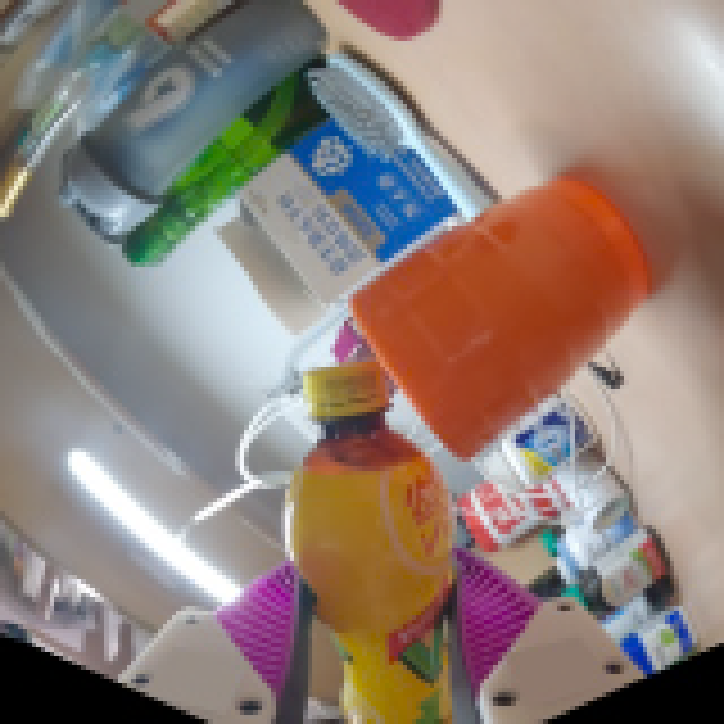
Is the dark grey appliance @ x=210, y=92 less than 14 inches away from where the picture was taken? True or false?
True
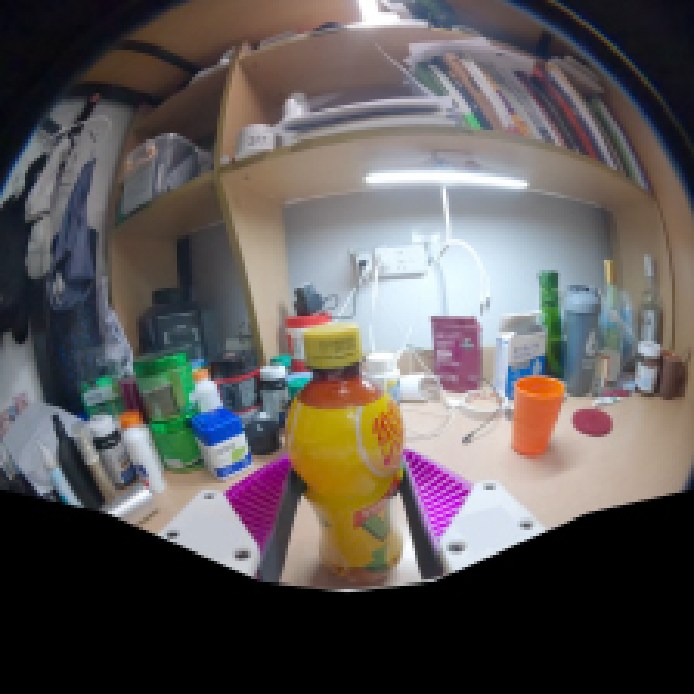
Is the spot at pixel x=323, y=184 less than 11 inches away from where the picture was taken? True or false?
False
